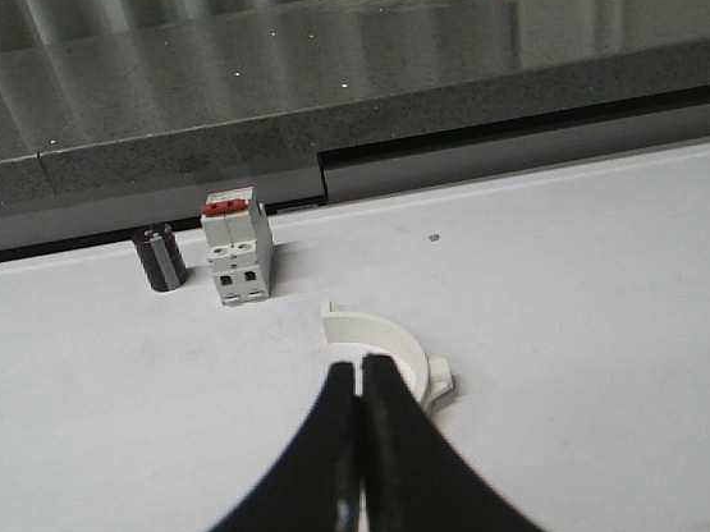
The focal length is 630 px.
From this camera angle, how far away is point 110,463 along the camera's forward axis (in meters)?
0.356

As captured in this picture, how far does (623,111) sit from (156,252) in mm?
416

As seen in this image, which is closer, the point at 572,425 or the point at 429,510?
the point at 429,510

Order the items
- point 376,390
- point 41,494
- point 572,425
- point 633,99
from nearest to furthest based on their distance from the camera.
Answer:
1. point 376,390
2. point 572,425
3. point 41,494
4. point 633,99

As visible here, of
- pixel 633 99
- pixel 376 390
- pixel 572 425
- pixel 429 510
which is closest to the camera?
pixel 429 510

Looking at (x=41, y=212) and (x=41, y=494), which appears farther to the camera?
(x=41, y=212)

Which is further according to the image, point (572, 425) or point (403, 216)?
point (403, 216)

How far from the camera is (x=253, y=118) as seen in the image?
0.515m

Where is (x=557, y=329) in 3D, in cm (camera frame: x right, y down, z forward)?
(12.3, 3.8, 38.6)

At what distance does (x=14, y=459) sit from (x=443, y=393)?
9.77 inches

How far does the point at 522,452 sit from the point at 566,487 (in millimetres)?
27

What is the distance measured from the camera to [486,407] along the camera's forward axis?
13.51 inches

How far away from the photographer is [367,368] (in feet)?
0.365

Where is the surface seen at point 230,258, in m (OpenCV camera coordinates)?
(-0.088, -0.005, 0.446)

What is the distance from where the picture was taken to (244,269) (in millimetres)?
451

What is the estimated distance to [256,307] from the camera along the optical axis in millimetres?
459

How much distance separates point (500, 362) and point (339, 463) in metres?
0.302

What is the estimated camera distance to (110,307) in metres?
0.494

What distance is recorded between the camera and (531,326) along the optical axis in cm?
39.1

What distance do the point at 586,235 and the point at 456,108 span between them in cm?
14.7

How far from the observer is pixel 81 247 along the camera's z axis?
1.945ft

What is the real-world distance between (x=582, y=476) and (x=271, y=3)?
0.977 metres

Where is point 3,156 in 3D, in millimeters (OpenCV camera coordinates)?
(-298, -93, 534)
